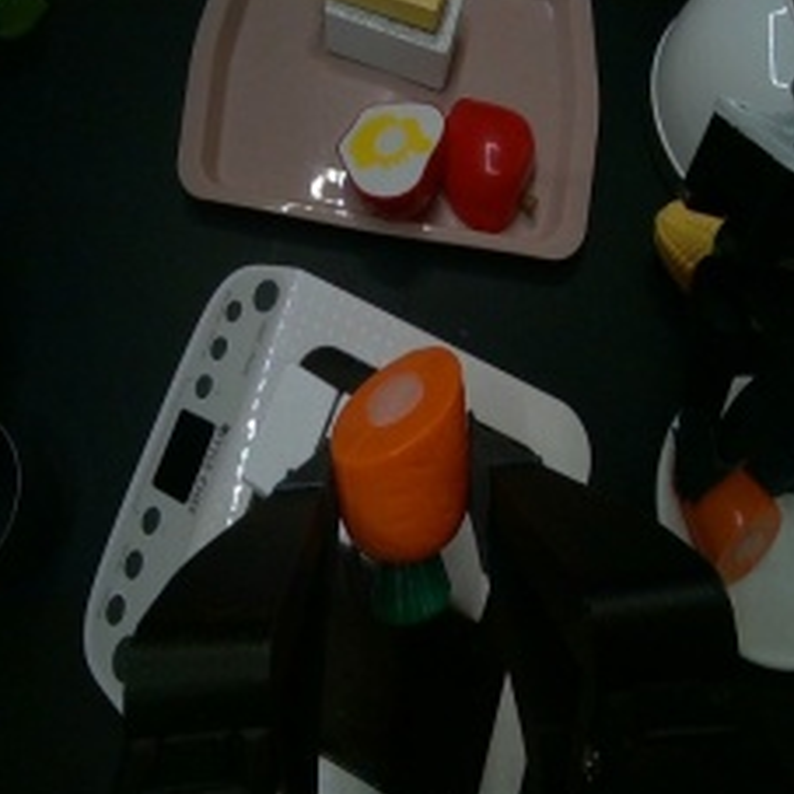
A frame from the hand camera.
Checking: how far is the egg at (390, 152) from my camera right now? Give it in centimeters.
26.3 cm.
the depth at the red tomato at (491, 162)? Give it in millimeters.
270 mm.
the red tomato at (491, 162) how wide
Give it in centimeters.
4.4 cm.
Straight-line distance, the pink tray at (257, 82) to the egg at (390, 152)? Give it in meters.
0.108 m.
